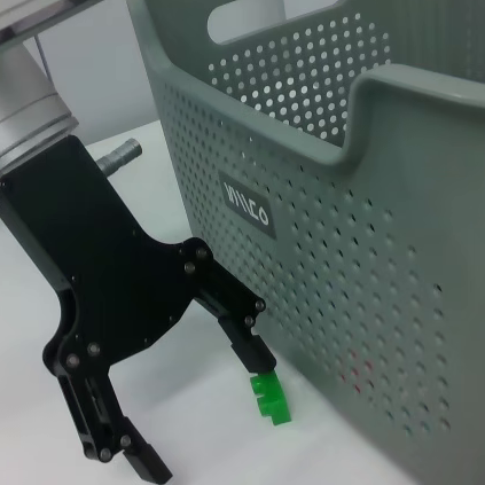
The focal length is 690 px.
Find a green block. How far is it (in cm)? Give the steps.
Pixel: (271, 397)
Opposite edges: (263, 375), (279, 424)
Apparent size = √((279 - 263)² + (424 - 375)²) = 52 px
True size ≈ 2.5 cm
Distance = focal length × true size / apparent size = 690 × 2.5 / 52 = 33.2 cm
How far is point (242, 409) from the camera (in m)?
0.361
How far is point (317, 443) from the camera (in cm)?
33.3
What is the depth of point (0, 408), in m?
0.400
